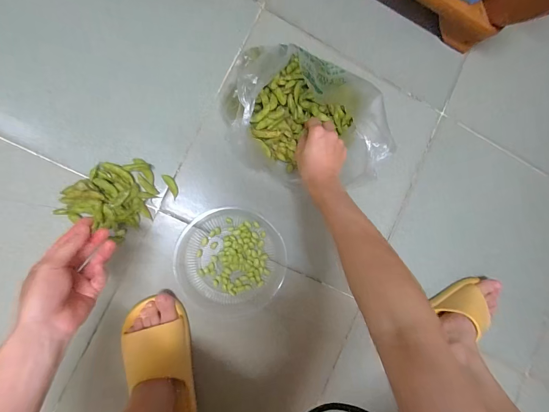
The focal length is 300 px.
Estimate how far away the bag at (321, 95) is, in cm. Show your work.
Edges: (221, 111), (386, 113)
True size ≈ 26.4 cm
Apparent size = √((386 − 221)² + (113 − 111)²) = 165 px
Depth = focal length × true size / apparent size = 300 × 26.4 / 165 = 48.0 cm
